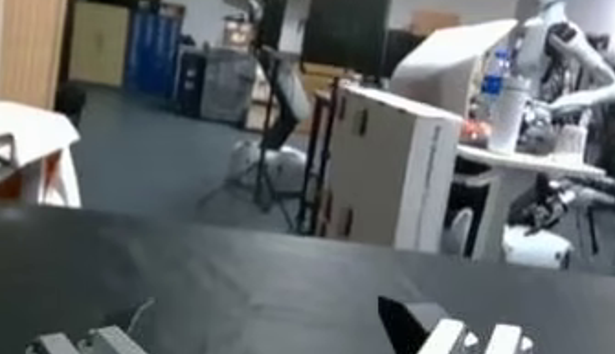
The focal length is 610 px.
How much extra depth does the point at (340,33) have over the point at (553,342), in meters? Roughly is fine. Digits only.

1.8

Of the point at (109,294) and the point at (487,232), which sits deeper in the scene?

point at (487,232)

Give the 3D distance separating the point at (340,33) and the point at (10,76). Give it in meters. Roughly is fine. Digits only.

1.2

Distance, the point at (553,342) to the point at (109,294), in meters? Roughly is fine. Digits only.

0.4

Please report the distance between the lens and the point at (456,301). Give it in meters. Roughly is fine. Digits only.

0.6

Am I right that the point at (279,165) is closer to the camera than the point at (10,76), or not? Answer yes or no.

No

